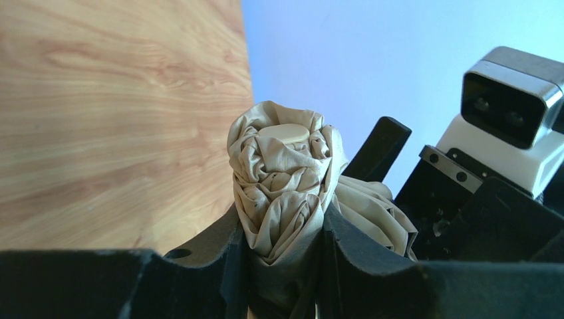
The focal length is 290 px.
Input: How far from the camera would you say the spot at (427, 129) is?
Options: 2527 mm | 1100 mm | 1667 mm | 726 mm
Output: 726 mm
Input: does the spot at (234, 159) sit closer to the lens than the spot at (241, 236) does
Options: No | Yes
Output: No
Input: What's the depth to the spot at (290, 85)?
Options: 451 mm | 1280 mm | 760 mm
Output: 760 mm
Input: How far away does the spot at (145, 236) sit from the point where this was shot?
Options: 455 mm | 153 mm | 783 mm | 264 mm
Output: 264 mm
